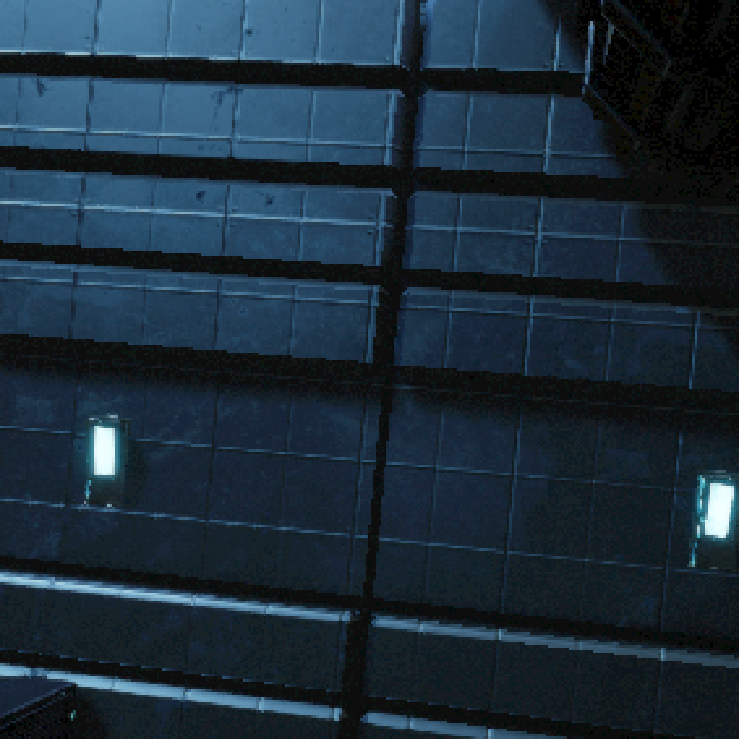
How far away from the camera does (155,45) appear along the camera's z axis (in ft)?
29.0

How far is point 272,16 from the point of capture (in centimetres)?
870

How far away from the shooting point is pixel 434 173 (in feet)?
27.2

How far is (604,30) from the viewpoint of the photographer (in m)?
7.30

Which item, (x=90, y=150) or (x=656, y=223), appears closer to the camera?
(x=656, y=223)

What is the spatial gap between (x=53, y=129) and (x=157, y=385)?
273cm

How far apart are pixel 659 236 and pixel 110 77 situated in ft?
18.7

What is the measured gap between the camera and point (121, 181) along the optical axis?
8735mm

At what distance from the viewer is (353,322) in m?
8.17

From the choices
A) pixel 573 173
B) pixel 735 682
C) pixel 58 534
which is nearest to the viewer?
pixel 735 682

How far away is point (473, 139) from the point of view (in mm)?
8219

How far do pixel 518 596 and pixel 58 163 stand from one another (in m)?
6.36

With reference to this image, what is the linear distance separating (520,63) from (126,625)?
6.59 metres

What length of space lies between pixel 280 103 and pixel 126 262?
2191 mm

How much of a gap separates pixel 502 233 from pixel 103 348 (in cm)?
410

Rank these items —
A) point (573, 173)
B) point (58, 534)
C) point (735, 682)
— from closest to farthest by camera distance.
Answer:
point (735, 682), point (573, 173), point (58, 534)

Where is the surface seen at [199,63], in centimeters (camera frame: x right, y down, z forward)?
(-164, -291, 880)

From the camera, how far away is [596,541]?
25.3ft

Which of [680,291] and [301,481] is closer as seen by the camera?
[680,291]

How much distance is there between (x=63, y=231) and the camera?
8767 millimetres

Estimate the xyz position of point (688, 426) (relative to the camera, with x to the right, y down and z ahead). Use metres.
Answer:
(3.00, 0.57, 7.74)

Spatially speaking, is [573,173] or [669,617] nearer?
[669,617]

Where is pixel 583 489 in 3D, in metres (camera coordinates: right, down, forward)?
(2.05, 1.17, 7.81)
